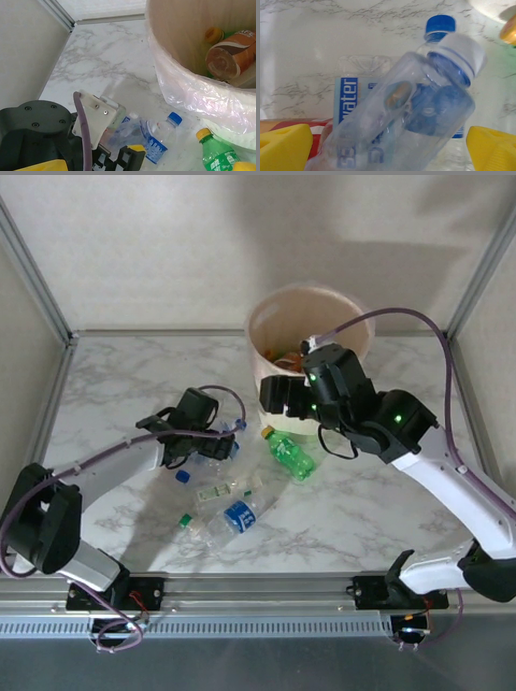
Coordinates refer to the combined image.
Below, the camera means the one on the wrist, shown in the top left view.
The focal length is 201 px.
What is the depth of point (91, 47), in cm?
70.4
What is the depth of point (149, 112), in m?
0.508
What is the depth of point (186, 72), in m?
0.169
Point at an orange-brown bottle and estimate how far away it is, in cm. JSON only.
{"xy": [240, 47], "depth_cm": 28.6}
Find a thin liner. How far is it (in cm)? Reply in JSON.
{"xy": [230, 108], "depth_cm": 15.3}
